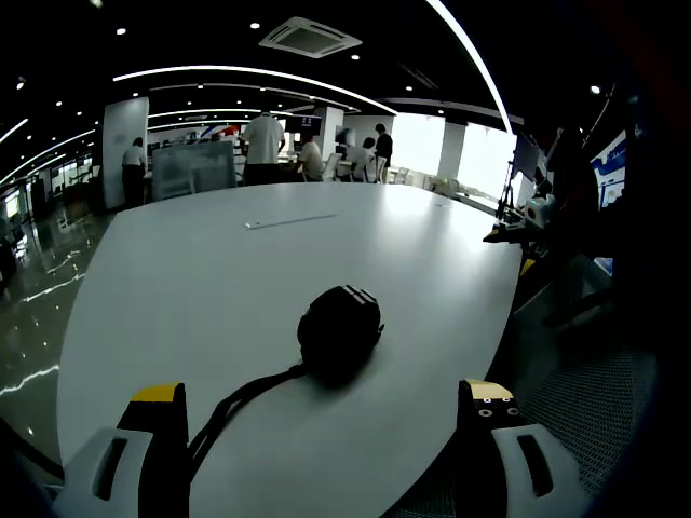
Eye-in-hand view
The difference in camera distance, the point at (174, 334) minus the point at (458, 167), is -4654 millimeters.
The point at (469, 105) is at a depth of 3601 millimeters.
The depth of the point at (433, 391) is 213 millimeters.
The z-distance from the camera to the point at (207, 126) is 5177 millimeters.
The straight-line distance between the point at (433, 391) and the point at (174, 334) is 319 millimeters.
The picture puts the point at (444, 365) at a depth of 246 millimeters.
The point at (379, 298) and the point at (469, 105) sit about 6022 millimeters from each other.
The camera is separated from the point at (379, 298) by 354 millimeters.
